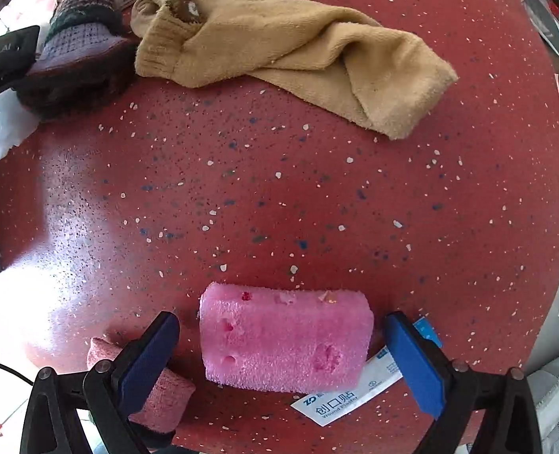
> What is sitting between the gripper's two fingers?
A pink block with darker pink spots is between the fingers.
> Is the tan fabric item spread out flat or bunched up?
It is bunched up and folded over itself.
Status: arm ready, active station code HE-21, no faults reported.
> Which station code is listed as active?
The active station code is HE-21.
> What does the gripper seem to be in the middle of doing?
It seems to be picking up or putting down an object on the speckled red-brown surface.
> Tell me the distance from the camera to the tan sock at column 294, row 57.
Around 9.0 centimetres.
> Please determine how far apart the tan sock at column 294, row 57 and the pink sponge block at column 286, row 338 are.
Around 12.0 centimetres.
> Is the pink sponge block at column 286, row 338 more distant from the camera than 4 centimetres?
Yes.
